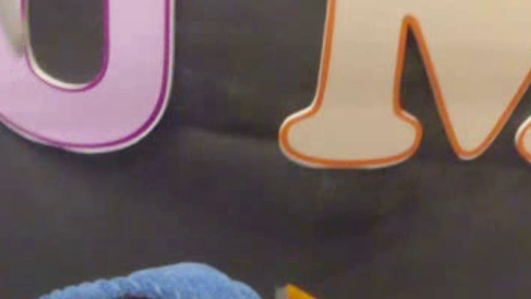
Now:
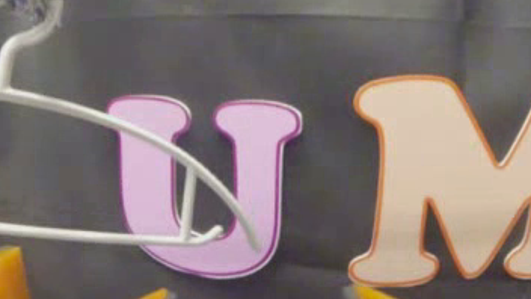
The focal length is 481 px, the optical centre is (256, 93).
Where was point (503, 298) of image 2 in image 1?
[507, 195]
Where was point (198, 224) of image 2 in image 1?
[61, 68]
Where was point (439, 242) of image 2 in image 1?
[424, 94]
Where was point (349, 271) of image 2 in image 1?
[281, 138]
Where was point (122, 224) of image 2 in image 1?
out of view
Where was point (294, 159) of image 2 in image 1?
out of view
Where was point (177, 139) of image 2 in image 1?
out of view
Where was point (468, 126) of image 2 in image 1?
out of view
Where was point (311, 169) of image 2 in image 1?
out of view
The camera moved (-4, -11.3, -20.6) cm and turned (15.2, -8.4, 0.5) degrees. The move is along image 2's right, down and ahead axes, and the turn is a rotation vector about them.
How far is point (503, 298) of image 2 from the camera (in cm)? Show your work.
In image 1: (507, 195)
Lens distortion: too large to triangulate
Estimated depth ≈ 49.3 cm
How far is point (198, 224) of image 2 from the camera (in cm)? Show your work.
In image 1: (61, 68)
Lens distortion: too large to triangulate
Estimated depth ≈ 62.3 cm
